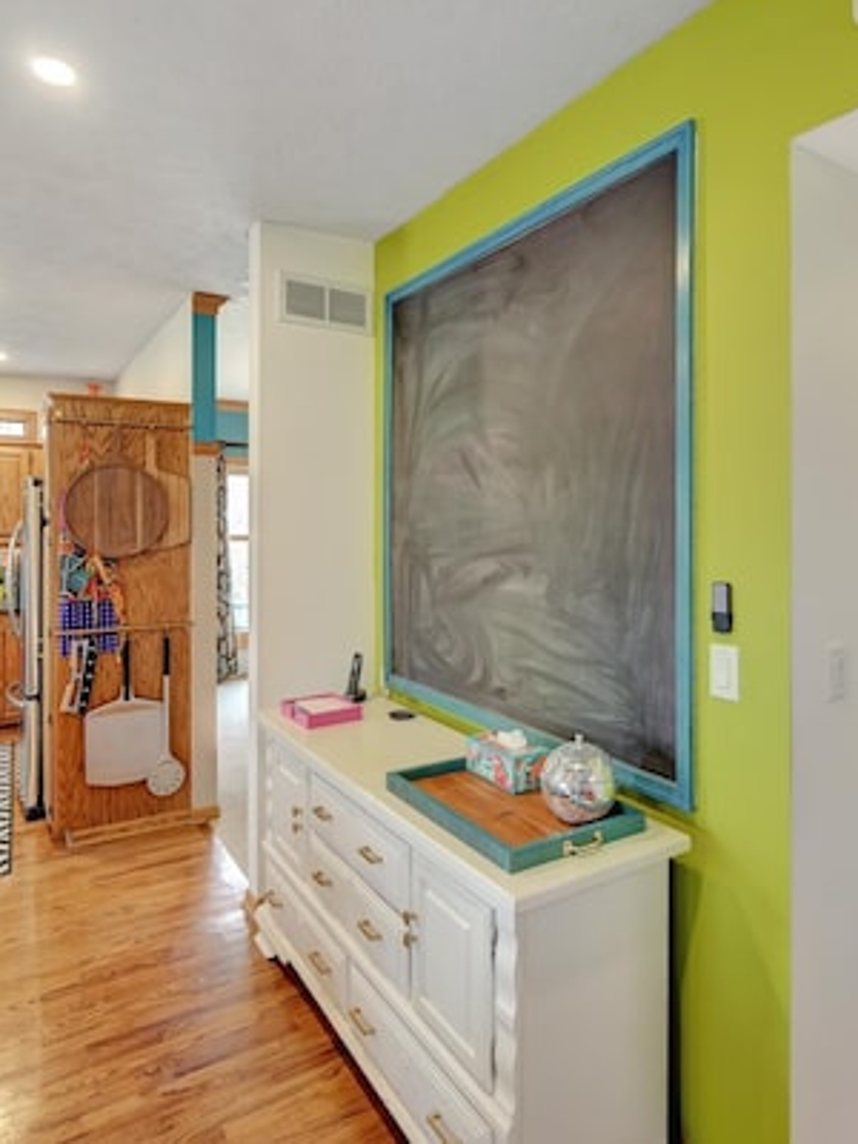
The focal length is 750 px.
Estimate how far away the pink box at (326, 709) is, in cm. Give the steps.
Endpoints: (282, 714), (362, 704)
Real size: about 28.8 cm
Size in the image = sqrt((362 - 282)^2 + (714 - 704)^2) = 81 px
Depth = focal length * real size / size in the image = 750 * 28.8 / 81 = 266.7 cm
